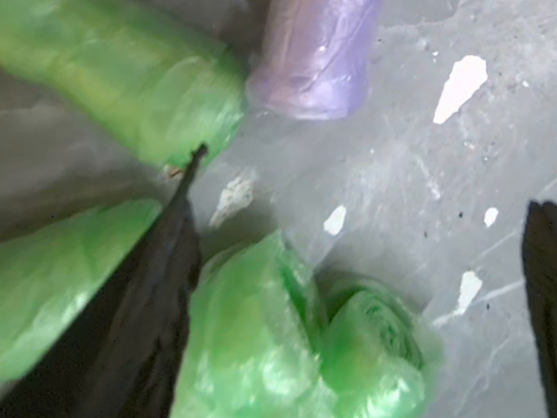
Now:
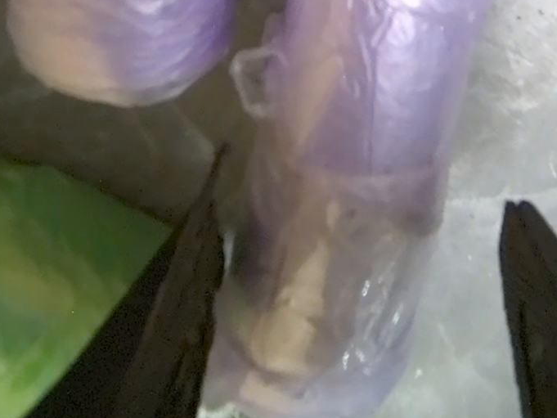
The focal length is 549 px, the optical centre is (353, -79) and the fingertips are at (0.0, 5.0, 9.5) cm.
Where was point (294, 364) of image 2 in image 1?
[303, 71]
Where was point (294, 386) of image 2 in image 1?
[302, 85]
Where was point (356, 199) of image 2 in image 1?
out of view
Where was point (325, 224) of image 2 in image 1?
out of view
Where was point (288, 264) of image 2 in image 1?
[301, 7]
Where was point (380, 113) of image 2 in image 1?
out of view
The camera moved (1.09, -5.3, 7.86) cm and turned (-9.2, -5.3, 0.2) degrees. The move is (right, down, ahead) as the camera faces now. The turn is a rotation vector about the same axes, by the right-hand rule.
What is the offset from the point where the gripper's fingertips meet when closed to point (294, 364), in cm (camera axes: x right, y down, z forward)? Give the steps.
Same point in image 1: (303, 71)
Lens distortion: small
Corrected for the turn = (303, 71) rotated by (9.2, 5.3, -0.2) degrees = (355, -21)
Disparity in y = -21 - 364 = -385 px
Pixels from centre = -21 - (-79) = 58 px
Depth = (focal length * move down - pixels from centre * move ahead) / disparity = (549 * (-5.3) - 58 * 7.86) / (-385) = (-2909.7 - 455.88) / (-385) = -3365.58 / (-385) = 8.7 cm
Right of the camera ~ -0.9 cm
Down from the camera ~ 6.6 cm
From the fingertips = (right, down, depth) - fingertips = (-0.9, 6.6, 8.7) - (0.0, 5.0, 9.5) = (-0.9, 1.6, -0.8) cm
Between the fingers? maybe
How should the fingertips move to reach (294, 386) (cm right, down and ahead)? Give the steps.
Same point in image 1: (302, 85)
Lens distortion: small
Corrected for the turn = (302, 85) rotated by (9.2, 5.3, -0.2) degrees = (354, -8)
Disparity in y = -8 - 386 = -394 px
Pixels from centre = -8 - (-79) = 71 px
Depth = (focal length * move down - pixels from centre * move ahead) / disparity = (549 * (-5.3) - 71 * 7.86) / (-394) = (-2909.7 - 558.06) / (-394) = -3467.76 / (-394) = 8.8 cm
Right of the camera ~ -1.0 cm
Down from the camera ~ 7.0 cm
From the fingertips = (right, down, depth) - fingertips = (-1.0, 7.0, 8.8) - (0.0, 5.0, 9.5) = (-1.0, 2.0, -0.7) cm
Between the fingers? maybe
